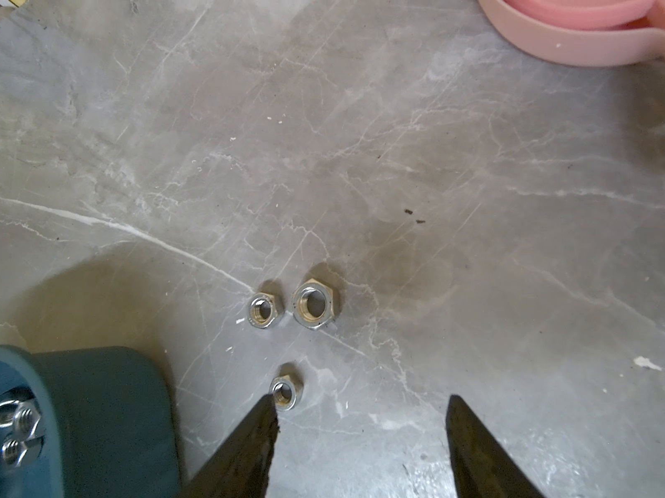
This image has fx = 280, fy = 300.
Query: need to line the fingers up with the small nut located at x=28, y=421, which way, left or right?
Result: left
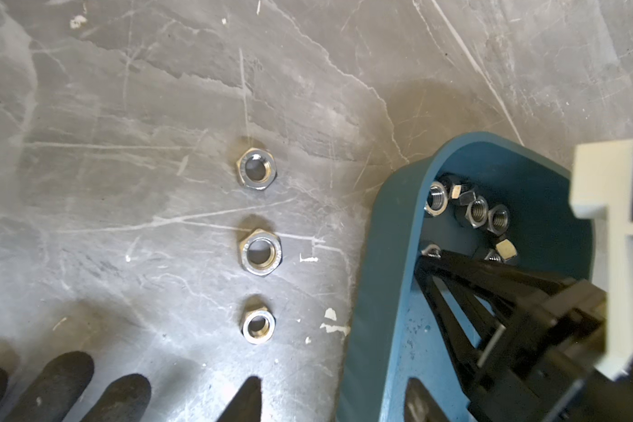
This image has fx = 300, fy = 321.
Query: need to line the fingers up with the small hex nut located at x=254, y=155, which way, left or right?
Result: left
